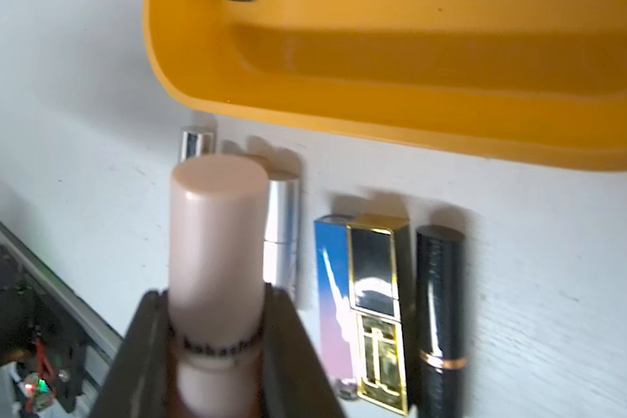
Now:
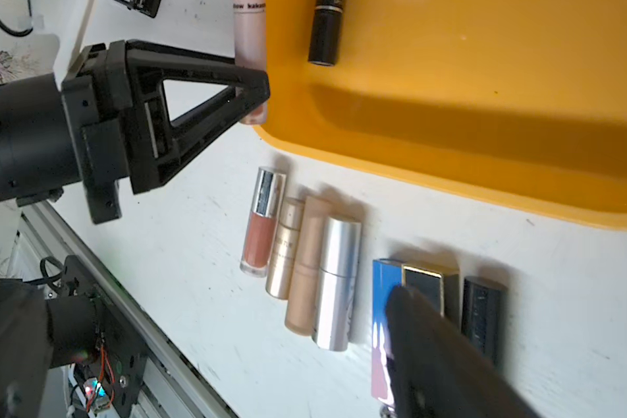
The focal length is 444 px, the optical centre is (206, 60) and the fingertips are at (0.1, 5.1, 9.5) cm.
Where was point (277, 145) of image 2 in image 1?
[196, 105]
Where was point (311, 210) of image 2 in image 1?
[242, 174]
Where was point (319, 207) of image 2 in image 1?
[251, 166]
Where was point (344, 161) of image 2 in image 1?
[271, 116]
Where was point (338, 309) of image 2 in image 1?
[280, 278]
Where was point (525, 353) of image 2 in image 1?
[486, 303]
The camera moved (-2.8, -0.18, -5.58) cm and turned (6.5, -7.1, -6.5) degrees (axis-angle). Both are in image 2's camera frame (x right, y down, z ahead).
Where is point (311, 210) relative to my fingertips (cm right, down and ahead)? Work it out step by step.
Match in image 1: (242, 174)
Lens distortion: small
Without the rotation = (242, 174) rotated by (-6.5, 7.1, 6.5) degrees = (284, 239)
Parallax in y = 239 - 210 = 29 px
Pixels from centre = 239 - 60 = 179 px
Depth = (focal length * move down - pixels from centre * move ahead) / parallax = (444 * (-0.18) - 179 * (-5.58)) / 29 = (-79.92 - (-998.82)) / 29 = 918.9 / 29 = 31.7 cm
Right of the camera ≈ 7.6 cm
Down from the camera ≈ 10.0 cm
From the fingertips = (right, down, depth) - fingertips = (7.6, 10.0, 31.7) - (0.1, 5.1, 9.5) = (7.5, 4.9, 22.2) cm
Is that point where the fingertips would close? no
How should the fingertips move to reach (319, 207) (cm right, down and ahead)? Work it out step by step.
Match in image 1: (251, 166)
Lens distortion: small, but non-square pixels can throw off triangulation
Depth ≈ 30.5 cm
Right of the camera ≈ 7.8 cm
Down from the camera ≈ 9.4 cm
From the fingertips = (right, down, depth) - fingertips = (7.8, 9.4, 30.5) - (0.1, 5.1, 9.5) = (7.7, 4.3, 21.0) cm
Is that point where the fingertips would close? no
